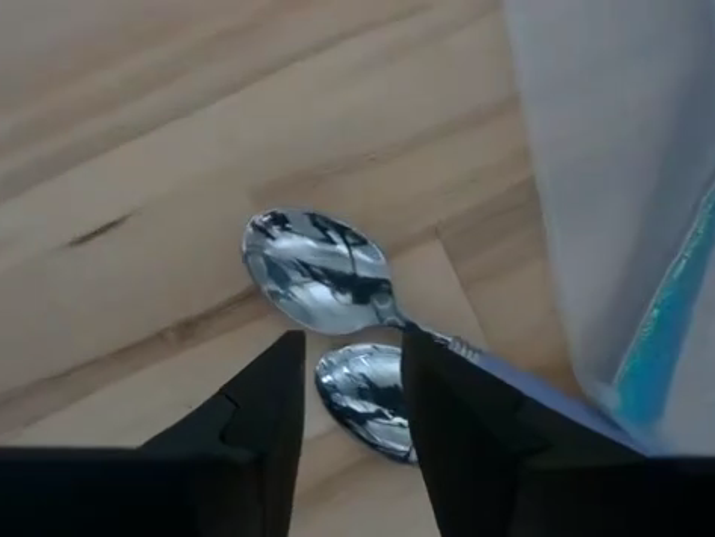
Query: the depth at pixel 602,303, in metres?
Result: 0.167m
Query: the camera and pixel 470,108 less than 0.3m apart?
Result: Yes
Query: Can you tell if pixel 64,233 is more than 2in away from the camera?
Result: Yes
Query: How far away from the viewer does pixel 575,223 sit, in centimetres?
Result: 16.5cm
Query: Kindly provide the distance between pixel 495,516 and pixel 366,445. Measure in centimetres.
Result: 9.4cm
